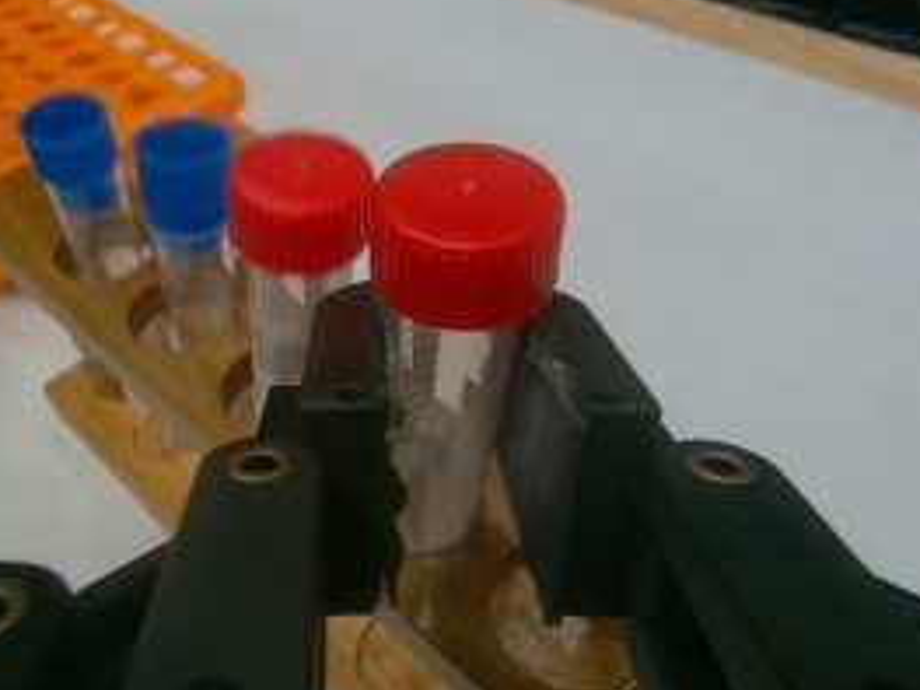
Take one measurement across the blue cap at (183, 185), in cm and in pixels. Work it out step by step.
True size ≈ 1.9 cm
Endpoints: (183, 117), (183, 232)
Size in pixels = 232 - 117 = 115 px
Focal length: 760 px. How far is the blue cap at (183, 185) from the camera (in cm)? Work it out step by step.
Distance from the camera = focal length * true size / size in pixels = 760 * 1.9 / 115 = 12.6 cm
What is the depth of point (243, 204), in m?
0.10
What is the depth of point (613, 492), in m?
0.07
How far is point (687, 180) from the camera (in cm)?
31.7
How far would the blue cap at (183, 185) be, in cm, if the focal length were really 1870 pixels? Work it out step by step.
Distance from the camera = focal length * true size / size in pixels = 1870 * 1.9 / 115 = 30.9 cm
